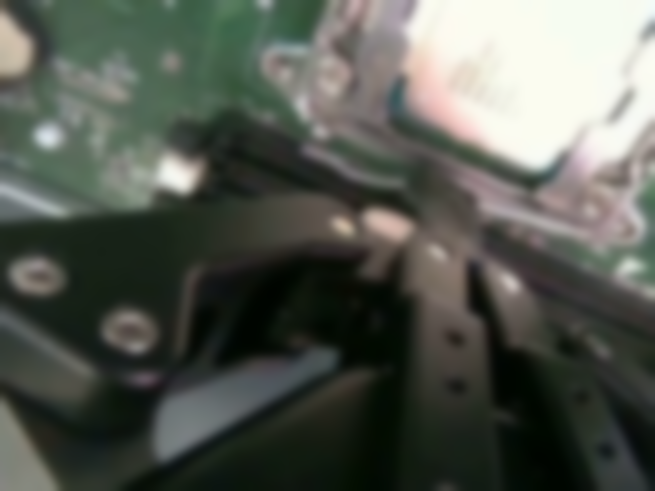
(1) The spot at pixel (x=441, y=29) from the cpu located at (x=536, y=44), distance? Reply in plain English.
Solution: In the real scene, the spot at pixel (x=441, y=29) and the cpu located at (x=536, y=44) are separated by 0.8 in, point to point.
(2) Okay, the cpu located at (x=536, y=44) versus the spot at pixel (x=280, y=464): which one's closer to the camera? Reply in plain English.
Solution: From the camera's viewpoint, the closer of the cpu located at (x=536, y=44) and the spot at pixel (x=280, y=464) is the spot at pixel (x=280, y=464).
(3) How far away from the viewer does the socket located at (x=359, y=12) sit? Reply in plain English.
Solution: Seen from the camera, the socket located at (x=359, y=12) lies at a depth of 5.4 in.
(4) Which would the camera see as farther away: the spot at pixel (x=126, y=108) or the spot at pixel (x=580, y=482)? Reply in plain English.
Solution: For the spot at pixel (x=126, y=108) versus the spot at pixel (x=580, y=482), the deeper object is the spot at pixel (x=126, y=108).
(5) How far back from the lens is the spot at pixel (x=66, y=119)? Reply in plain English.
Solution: From the lens, the spot at pixel (x=66, y=119) is about 7.0 in away.
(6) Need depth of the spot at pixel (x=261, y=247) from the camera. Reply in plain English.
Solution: The distance between the camera and the spot at pixel (x=261, y=247) comes out to 3.9 in.
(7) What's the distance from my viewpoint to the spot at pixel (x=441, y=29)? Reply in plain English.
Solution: The distance from the camera to the spot at pixel (x=441, y=29) is 5.2 in.
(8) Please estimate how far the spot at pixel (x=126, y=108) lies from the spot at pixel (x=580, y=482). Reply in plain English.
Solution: The spot at pixel (x=580, y=482) lies at a distance from the spot at pixel (x=126, y=108) of about 5.6 in.
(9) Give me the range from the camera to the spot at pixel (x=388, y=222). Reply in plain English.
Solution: The distance between the camera and the spot at pixel (x=388, y=222) comes out to 5.3 in.
